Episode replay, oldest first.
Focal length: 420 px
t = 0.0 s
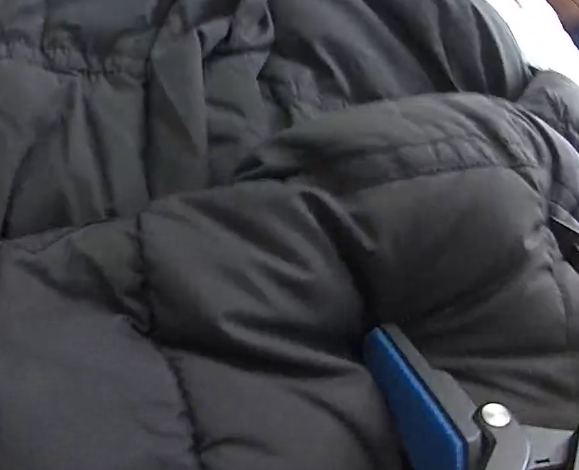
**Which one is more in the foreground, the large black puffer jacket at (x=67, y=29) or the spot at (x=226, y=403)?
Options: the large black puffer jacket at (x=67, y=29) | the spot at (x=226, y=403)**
the spot at (x=226, y=403)

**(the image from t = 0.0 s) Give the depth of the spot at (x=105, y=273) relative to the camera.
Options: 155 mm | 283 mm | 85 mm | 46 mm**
85 mm

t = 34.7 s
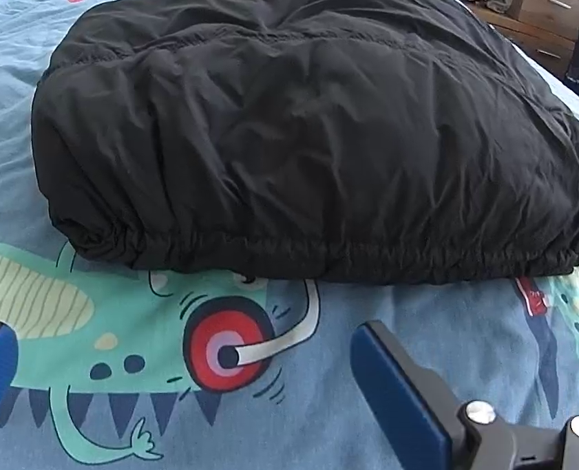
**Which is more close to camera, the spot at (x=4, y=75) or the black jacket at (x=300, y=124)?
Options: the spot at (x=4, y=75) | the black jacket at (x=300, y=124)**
the black jacket at (x=300, y=124)

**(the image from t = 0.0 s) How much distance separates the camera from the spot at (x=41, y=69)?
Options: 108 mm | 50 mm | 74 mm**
108 mm

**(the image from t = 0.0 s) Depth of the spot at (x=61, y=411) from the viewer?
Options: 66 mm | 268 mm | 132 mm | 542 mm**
66 mm

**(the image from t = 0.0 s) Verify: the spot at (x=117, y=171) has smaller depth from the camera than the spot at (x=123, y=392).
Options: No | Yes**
No

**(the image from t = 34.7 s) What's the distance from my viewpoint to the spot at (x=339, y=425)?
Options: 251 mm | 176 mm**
251 mm

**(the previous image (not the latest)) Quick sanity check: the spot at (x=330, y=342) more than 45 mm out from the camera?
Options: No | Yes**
Yes

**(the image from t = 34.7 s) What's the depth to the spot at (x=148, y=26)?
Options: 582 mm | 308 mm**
308 mm

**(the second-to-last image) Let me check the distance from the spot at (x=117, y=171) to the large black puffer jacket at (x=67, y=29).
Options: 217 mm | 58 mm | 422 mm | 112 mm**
58 mm

